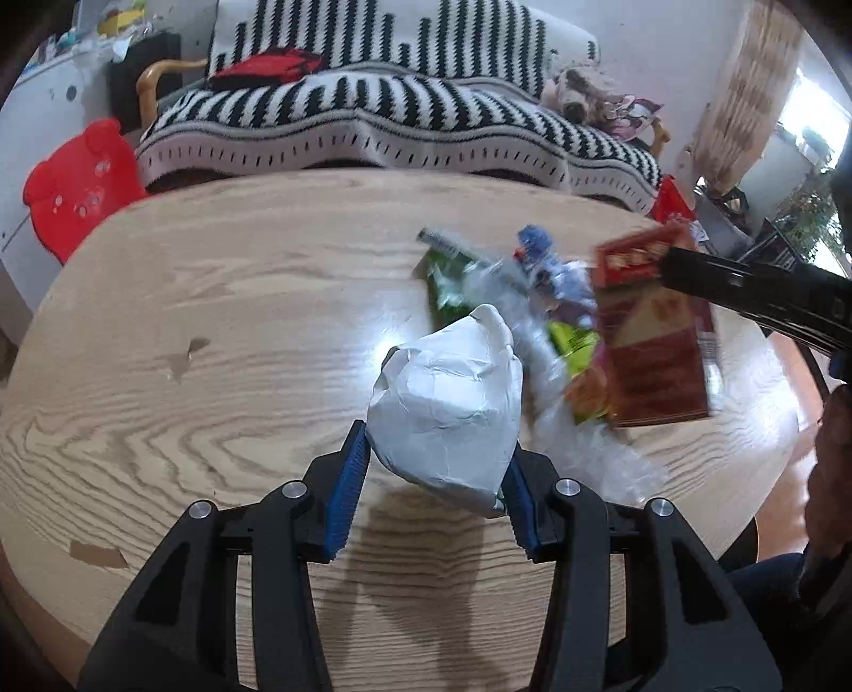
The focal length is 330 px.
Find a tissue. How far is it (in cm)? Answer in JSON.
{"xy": [445, 404], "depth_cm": 9.9}
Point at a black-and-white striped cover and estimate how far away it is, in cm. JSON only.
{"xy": [392, 121], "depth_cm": 62.8}
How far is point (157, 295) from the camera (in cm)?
22.1
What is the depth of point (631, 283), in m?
0.13
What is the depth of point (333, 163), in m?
0.67
